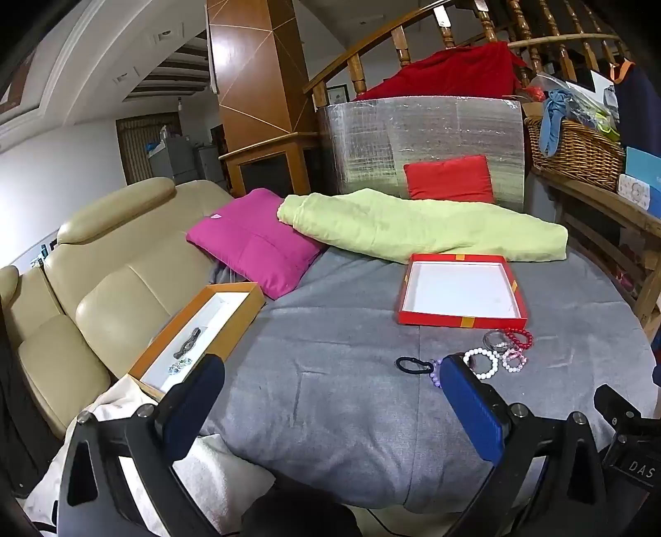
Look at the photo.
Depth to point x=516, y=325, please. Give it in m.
0.389 metres or so.
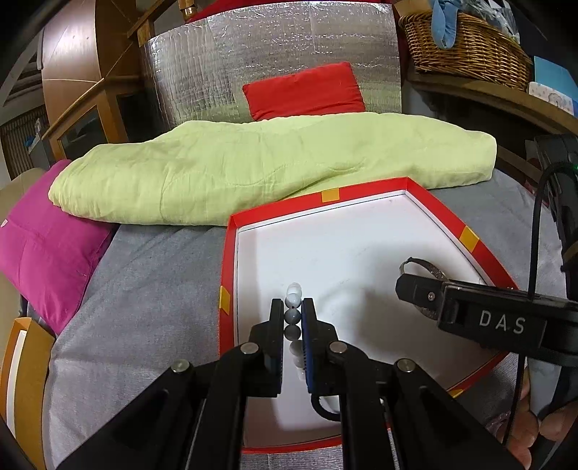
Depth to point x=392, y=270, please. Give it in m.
0.203 metres or so.
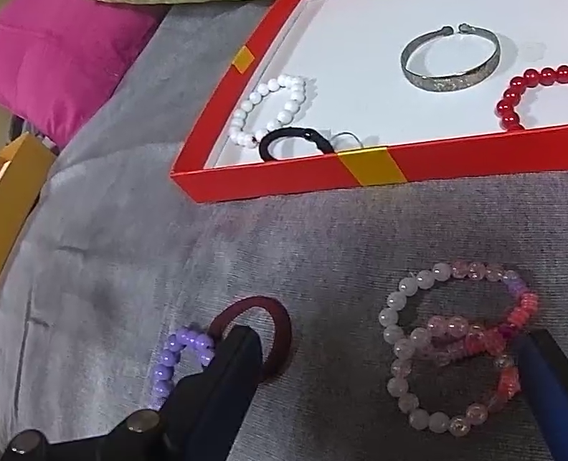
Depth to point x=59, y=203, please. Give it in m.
0.456 metres or so.
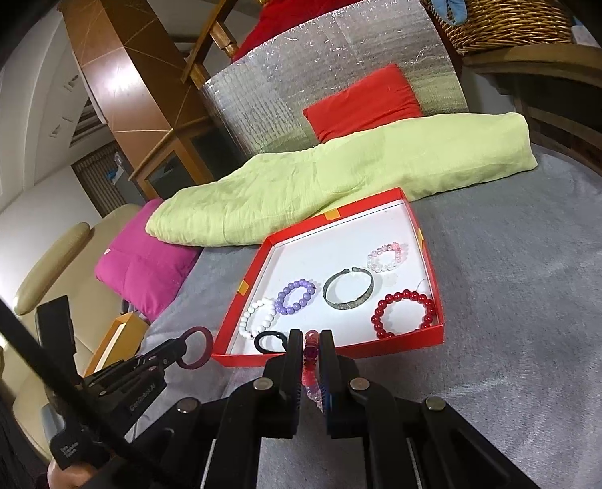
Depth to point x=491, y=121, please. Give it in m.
0.292 metres or so.
